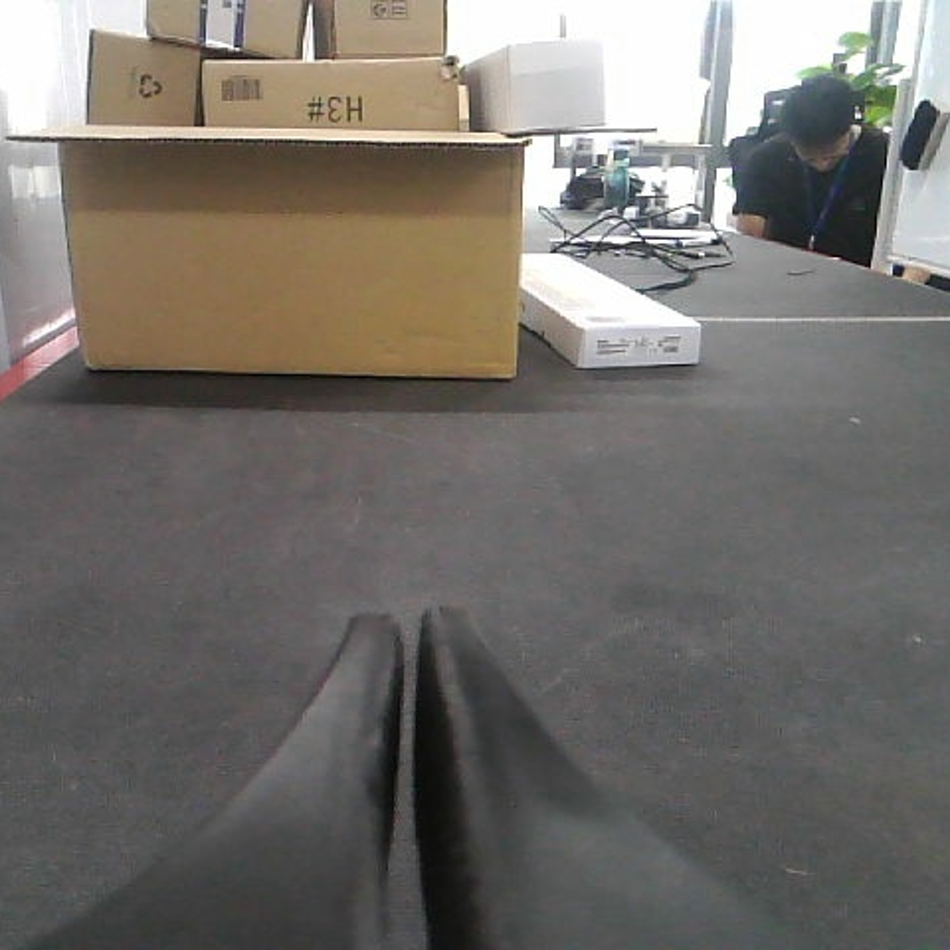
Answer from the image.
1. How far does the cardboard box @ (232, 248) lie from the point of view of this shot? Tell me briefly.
Relative to the camera, the cardboard box @ (232, 248) sits at a depth of 95.3 cm.
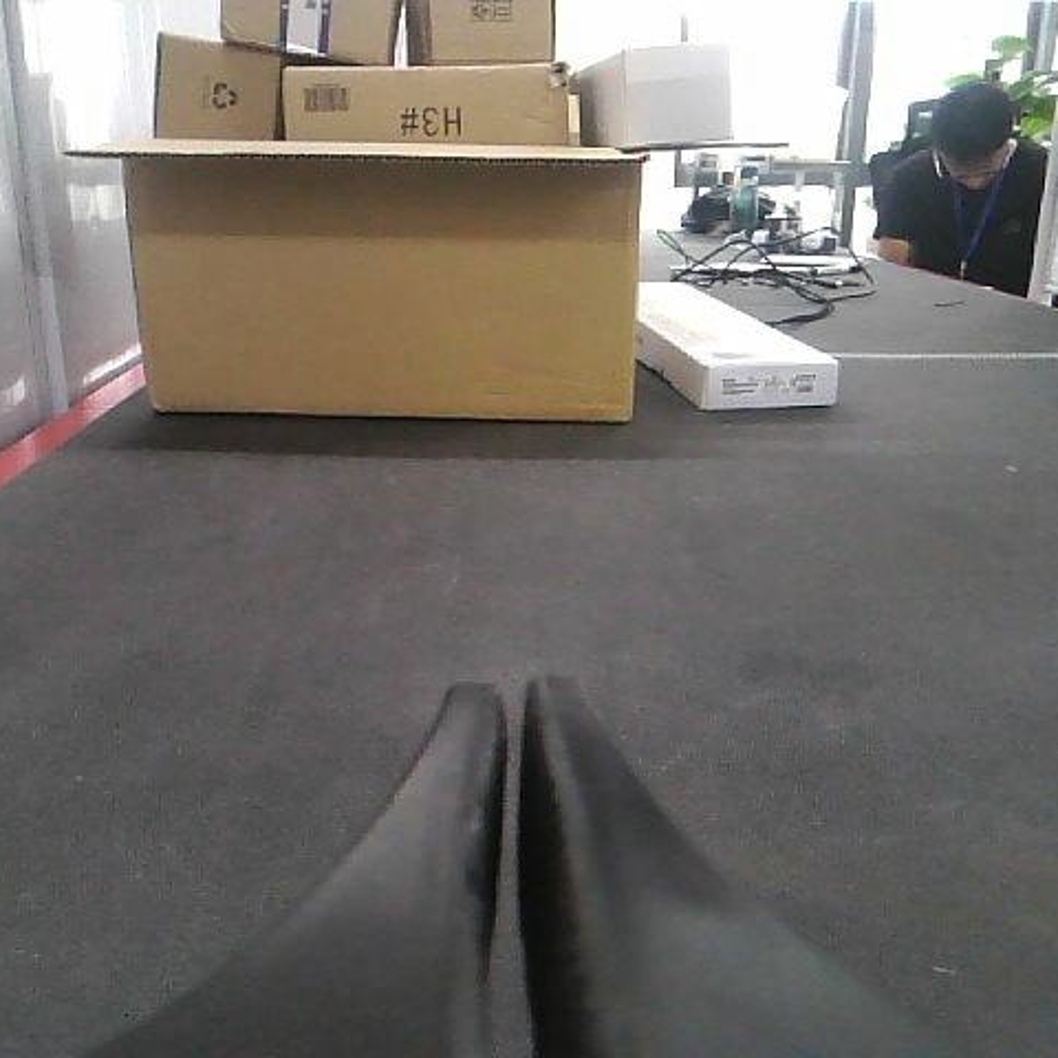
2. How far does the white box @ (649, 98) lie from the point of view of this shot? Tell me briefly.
Relative to the camera, the white box @ (649, 98) sits at a depth of 84.7 cm.
